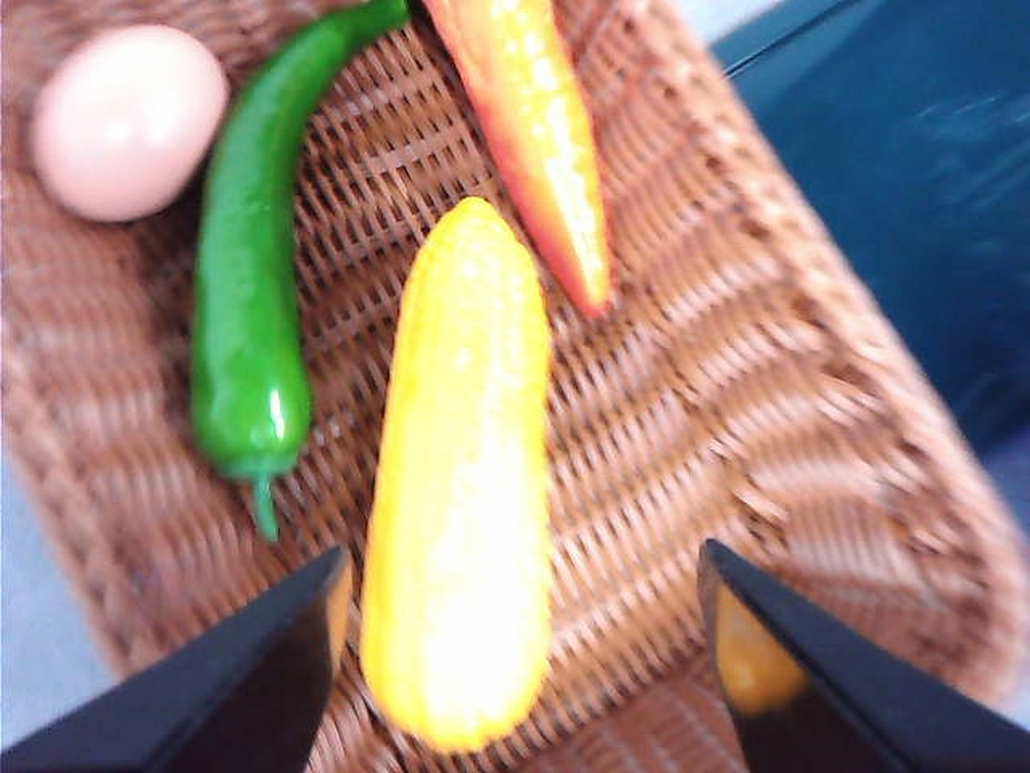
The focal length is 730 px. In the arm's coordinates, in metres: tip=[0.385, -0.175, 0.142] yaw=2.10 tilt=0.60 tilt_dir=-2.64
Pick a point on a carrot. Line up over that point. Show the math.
Carrot: at (531, 131)
Spot straight below the gripper: (528, 563)
Offset right in the image ~ 0.003 m
Offset up in the image ~ 0.121 m
Image right, in the arm's axes = (cos(yaw), sin(yaw)) = (cos(2.10), sin(2.10)) = (-0.505, 0.863)
Image up, in the arm's axes = (-sin(yaw), cos(yaw)) = (-0.863, -0.505)
Move = offset right * image right + offset up * image up = 0.003 * (-0.505, 0.863) + 0.121 * (-0.863, -0.505) = (-0.106, -0.059) m
New position = tip + move = (0.385, -0.175) + (-0.106, -0.059) = (0.279, -0.234) m
Length of the move = sqrt((-0.106)**2 + (-0.059)**2) = 0.121 m
Lined up before moving (within 0.02 m)? 0.121 >= 0.02, so no
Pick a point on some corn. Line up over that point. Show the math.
Corn: at (459, 485)
Spot straight below the gripper: (528, 563)
Offset right in the image ~ -0.017 m
Offset up in the image ~ 0.019 m
Image right, in the arm's axes = (cos(yaw), sin(yaw)) = (cos(2.10), sin(2.10)) = (-0.505, 0.863)
Image up, in the arm's axes = (-sin(yaw), cos(yaw)) = (-0.863, -0.505)
Move = offset right * image right + offset up * image up = -0.017 * (-0.505, 0.863) + 0.019 * (-0.863, -0.505) = (-0.008, -0.024) m
New position = tip + move = (0.385, -0.175) + (-0.008, -0.024) = (0.377, -0.199) m
Length of the move = sqrt((-0.008)**2 + (-0.024)**2) = 0.025 m
Lined up before moving (within 0.02 m)? 0.025 >= 0.02, so no
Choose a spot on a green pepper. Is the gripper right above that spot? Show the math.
Green pepper: at (243, 308)
Spot straight below the gripper: (528, 563)
Offset right in the image ~ -0.077 m
Offset up in the image ~ 0.070 m
Image right, in the arm's axes = (cos(yaw), sin(yaw)) = (cos(2.10), sin(2.10)) = (-0.505, 0.863)
Image up, in the arm's axes = (-sin(yaw), cos(yaw)) = (-0.863, -0.505)
Move = offset right * image right + offset up * image up = -0.077 * (-0.505, 0.863) + 0.070 * (-0.863, -0.505) = (-0.022, -0.102) m
New position = tip + move = (0.385, -0.175) + (-0.022, -0.102) = (0.363, -0.277) m
Length of the move = sqrt((-0.022)**2 + (-0.102)**2) = 0.104 m
Lined up (within 0.02 m)? 0.104 >= 0.02, so no
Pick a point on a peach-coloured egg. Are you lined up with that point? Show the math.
Peach-coloured egg: at (127, 121)
Spot straight below the gripper: (528, 563)
Offset right in the image ~ -0.110 m
Offset up in the image ~ 0.120 m
Image right, in the arm's axes = (cos(yaw), sin(yaw)) = (cos(2.10), sin(2.10)) = (-0.505, 0.863)
Image up, in the arm's axes = (-sin(yaw), cos(yaw)) = (-0.863, -0.505)
Move = offset right * image right + offset up * image up = -0.110 * (-0.505, 0.863) + 0.120 * (-0.863, -0.505) = (-0.048, -0.156) m
New position = tip + move = (0.385, -0.175) + (-0.048, -0.156) = (0.337, -0.331) m
Length of the move = sqrt((-0.048)**2 + (-0.156)**2) = 0.163 m
Lined up (within 0.02 m)? 0.163 >= 0.02, so no
